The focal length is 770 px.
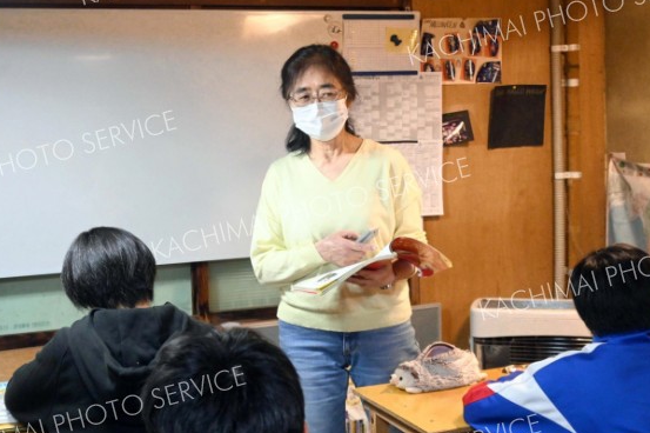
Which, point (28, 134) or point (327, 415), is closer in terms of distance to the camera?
point (327, 415)

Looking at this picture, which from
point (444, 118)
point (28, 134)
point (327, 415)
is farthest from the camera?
point (444, 118)

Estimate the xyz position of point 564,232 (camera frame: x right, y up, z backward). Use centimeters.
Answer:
(120, -8, -385)

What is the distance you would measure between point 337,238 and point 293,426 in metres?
1.14

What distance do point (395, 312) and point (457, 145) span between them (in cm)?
161

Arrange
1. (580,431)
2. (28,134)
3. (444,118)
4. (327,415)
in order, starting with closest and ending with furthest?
(580,431), (327,415), (28,134), (444,118)

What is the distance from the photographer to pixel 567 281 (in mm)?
3852

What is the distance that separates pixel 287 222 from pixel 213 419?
133 centimetres

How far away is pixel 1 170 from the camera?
3.03 meters

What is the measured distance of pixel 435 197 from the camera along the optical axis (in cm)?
368

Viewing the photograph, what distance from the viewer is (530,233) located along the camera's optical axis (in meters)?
3.87

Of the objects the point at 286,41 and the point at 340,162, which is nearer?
the point at 340,162

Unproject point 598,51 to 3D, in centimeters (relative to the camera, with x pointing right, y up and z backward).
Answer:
(138, 83, -388)

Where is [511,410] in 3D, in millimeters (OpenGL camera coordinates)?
(438, -454, -1796)

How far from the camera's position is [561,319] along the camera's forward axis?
3.35 metres

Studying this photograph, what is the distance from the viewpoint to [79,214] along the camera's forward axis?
3136 mm

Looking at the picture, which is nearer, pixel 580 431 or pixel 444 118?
pixel 580 431

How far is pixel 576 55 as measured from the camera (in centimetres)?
383

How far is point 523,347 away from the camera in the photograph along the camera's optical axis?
342 centimetres

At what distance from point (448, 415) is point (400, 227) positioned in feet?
2.04

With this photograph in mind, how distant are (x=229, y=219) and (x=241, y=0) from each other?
0.96 m

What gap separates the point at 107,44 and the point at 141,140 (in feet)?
1.36

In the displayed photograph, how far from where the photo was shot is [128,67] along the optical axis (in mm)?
3174
